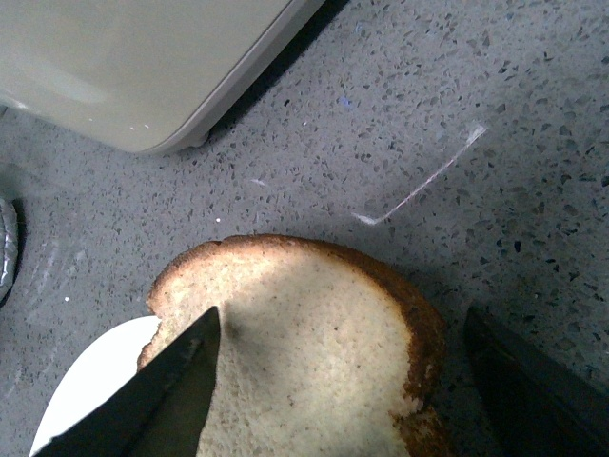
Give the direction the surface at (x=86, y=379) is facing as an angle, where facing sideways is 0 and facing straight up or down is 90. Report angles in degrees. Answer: 73 deg
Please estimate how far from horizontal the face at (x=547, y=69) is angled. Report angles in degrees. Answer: 0 deg
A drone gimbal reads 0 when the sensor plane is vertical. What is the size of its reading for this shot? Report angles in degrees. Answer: 55 deg
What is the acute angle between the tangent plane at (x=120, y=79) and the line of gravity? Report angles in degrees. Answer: 4 deg
